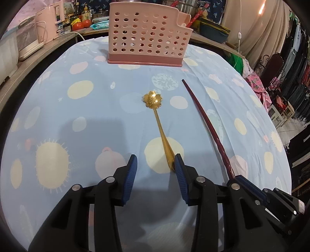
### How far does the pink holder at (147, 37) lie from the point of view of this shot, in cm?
19.6 cm

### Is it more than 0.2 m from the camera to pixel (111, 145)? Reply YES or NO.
NO

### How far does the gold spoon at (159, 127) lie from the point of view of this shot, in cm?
15.5 cm

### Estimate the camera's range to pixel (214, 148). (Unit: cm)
14.9 cm

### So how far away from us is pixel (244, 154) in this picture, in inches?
5.9 in

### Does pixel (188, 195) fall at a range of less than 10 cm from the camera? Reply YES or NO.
YES

